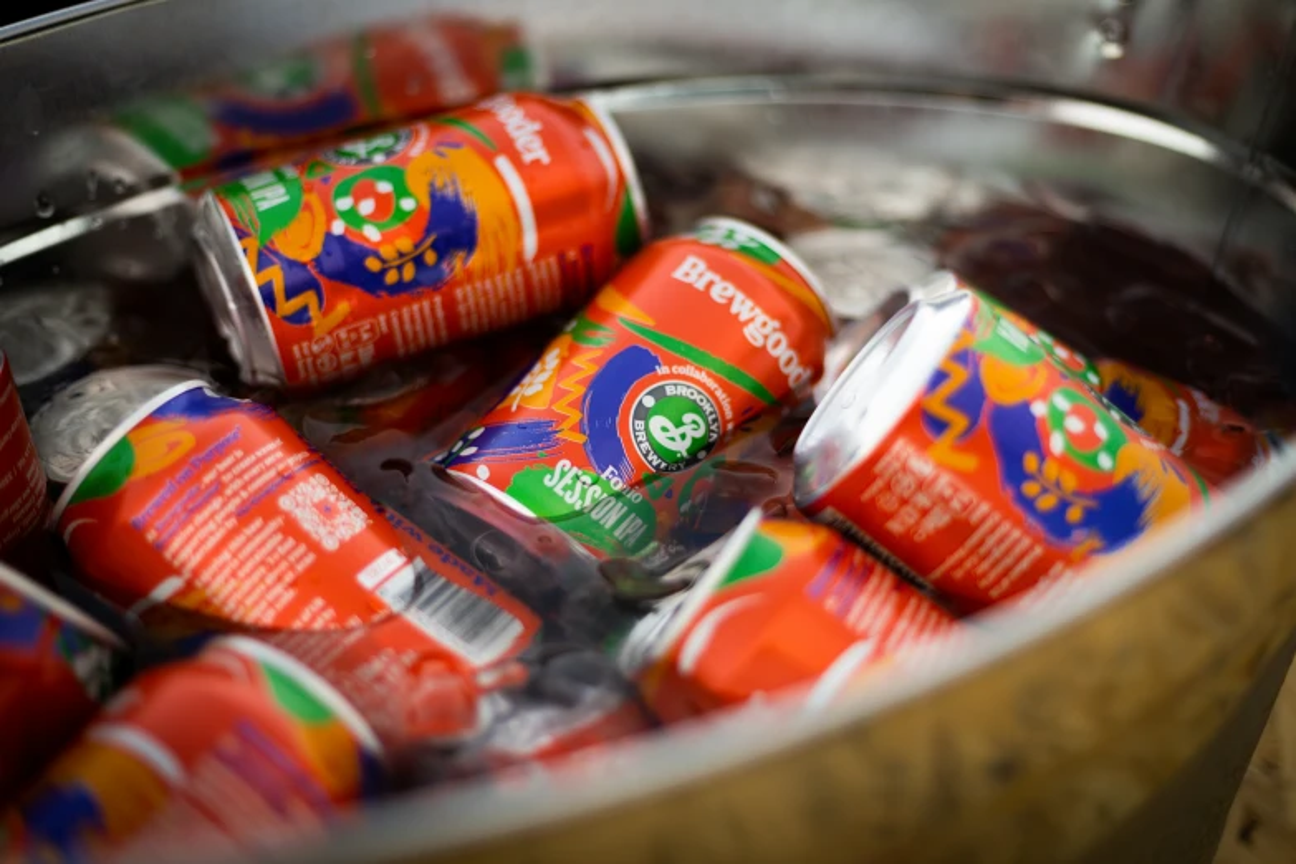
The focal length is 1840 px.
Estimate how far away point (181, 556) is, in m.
0.404
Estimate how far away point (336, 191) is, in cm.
47.9
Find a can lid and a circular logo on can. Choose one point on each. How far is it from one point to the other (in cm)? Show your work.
Can lid: at (876, 391), depth ≈ 41.4 cm
Circular logo on can: at (674, 426), depth ≈ 45.2 cm
Offset across the image ≈ 4.6 cm
Depth offset = 45.2 - 41.4 = 3.8 cm
Distance = √(offset across the image² + depth offset²) = √(4.6² + 3.8²) = 6.0 cm
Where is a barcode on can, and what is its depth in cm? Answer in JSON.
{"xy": [452, 614], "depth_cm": 41.6}
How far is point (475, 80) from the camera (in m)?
0.549
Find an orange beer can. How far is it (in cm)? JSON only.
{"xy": [260, 542], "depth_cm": 40.6}
